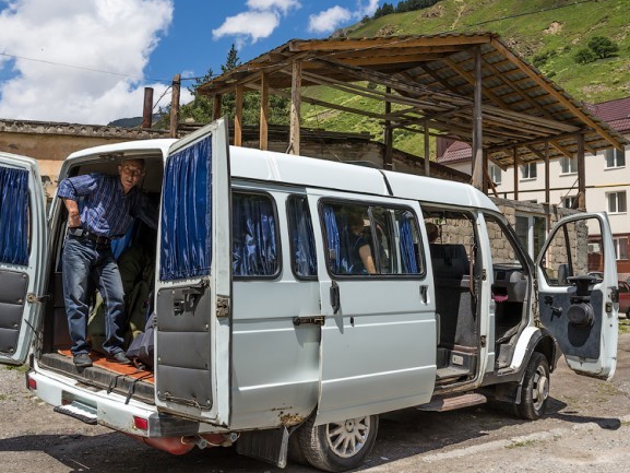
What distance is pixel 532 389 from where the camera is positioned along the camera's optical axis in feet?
23.4

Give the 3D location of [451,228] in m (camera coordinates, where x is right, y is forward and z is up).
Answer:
(1.87, 9.08, 0.10)

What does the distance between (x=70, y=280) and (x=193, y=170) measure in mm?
1794

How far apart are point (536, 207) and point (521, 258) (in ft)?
33.2

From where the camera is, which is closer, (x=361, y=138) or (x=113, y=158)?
(x=113, y=158)

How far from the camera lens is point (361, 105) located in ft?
252

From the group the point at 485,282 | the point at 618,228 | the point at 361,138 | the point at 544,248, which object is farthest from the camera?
the point at 618,228

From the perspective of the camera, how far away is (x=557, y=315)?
743 cm

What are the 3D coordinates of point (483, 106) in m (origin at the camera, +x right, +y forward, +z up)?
(3.65, 14.41, 2.82)

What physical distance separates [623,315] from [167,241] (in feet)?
71.0

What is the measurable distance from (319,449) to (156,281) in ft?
5.80

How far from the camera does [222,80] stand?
11838 millimetres

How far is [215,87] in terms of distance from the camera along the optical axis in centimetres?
1235

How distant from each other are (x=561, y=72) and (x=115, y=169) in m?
81.0

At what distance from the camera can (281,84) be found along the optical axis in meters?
12.3

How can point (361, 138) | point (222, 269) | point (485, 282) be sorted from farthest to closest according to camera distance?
point (361, 138)
point (485, 282)
point (222, 269)

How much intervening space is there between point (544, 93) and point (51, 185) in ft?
37.4

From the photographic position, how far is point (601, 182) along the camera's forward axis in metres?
38.3

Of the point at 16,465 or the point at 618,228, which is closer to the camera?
the point at 16,465

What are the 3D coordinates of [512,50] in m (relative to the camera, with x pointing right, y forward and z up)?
(4.13, 13.89, 3.88)

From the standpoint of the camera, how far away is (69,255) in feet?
17.5

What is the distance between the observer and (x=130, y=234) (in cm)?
601

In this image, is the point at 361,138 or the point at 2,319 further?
the point at 361,138
